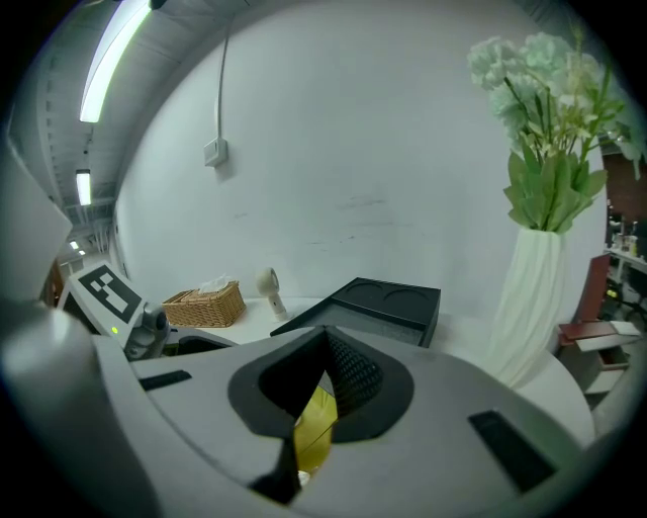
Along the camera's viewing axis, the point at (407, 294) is 27.7 centimeters out.
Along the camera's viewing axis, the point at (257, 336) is 34.6 centimeters out.
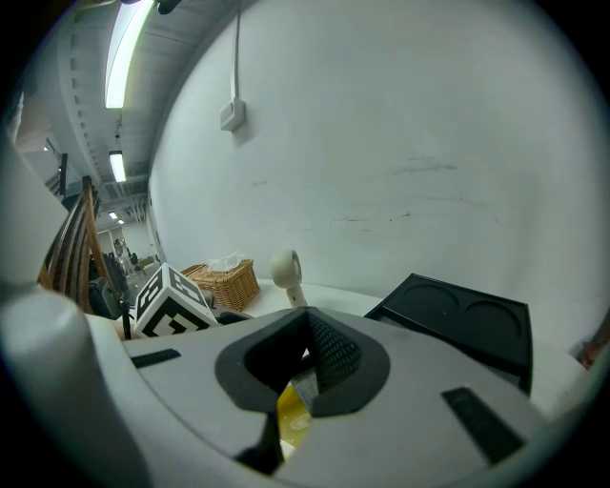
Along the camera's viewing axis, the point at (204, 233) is 72.9 centimeters out.
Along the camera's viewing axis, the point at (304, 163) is 32.8 centimeters out.
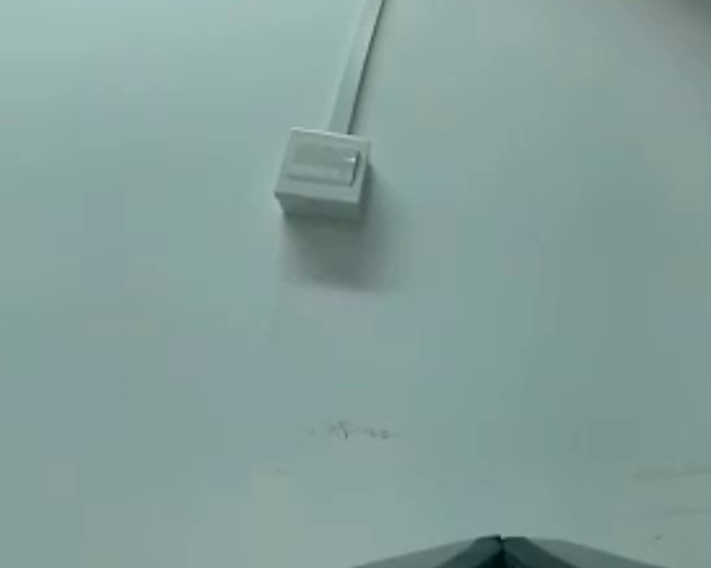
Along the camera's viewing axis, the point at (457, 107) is 52.3 centimeters out.
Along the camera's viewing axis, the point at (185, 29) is 58.6 centimeters out.
